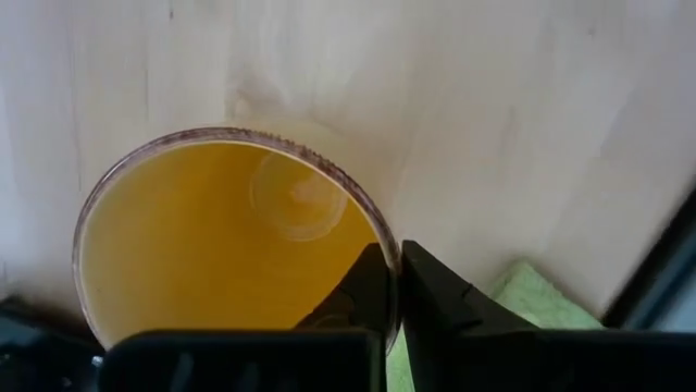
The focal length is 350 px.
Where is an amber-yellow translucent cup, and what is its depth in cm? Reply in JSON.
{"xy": [228, 223], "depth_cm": 15.2}
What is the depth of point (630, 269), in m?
0.19
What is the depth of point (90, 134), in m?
0.20
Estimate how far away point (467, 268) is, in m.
0.20
